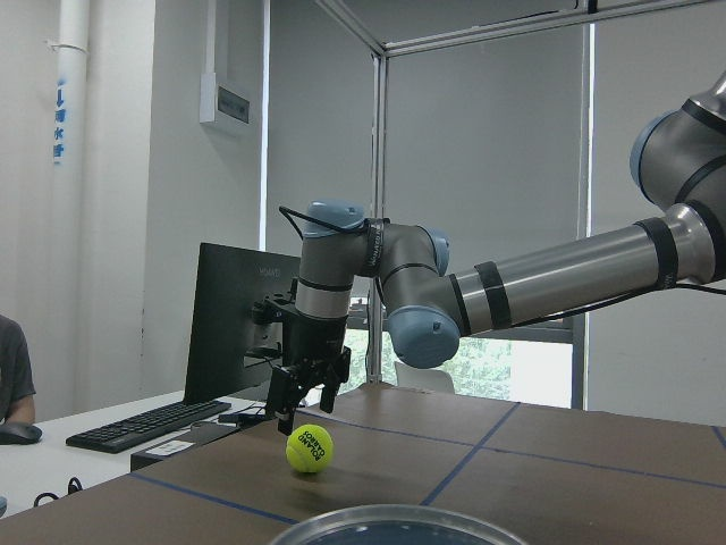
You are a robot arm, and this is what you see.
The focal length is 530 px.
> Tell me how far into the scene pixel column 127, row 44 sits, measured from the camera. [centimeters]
239.8 cm
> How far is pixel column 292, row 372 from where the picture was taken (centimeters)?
69.4 cm
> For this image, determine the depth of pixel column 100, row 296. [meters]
2.394 m
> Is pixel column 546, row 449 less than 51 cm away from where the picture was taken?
No
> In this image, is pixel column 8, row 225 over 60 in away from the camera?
Yes
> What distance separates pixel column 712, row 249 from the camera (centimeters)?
50.2 cm
